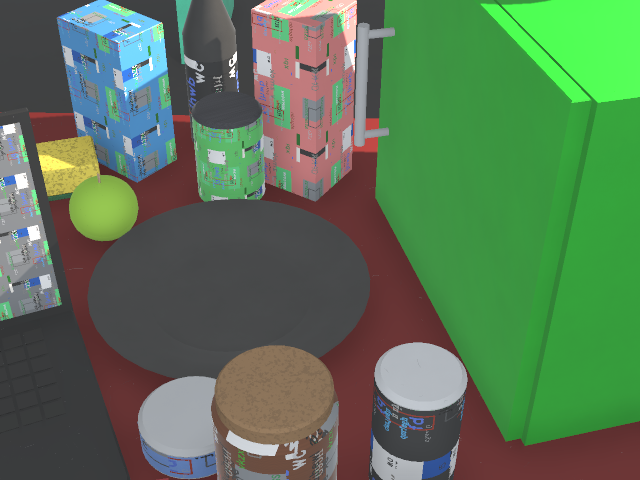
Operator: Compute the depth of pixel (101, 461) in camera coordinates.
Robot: Close to 74.1 cm.
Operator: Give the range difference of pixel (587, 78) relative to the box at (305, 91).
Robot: Something like -36.2 cm.
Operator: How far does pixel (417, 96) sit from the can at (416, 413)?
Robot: roughly 32.3 cm
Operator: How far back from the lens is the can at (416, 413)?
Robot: It's about 64.7 cm away.
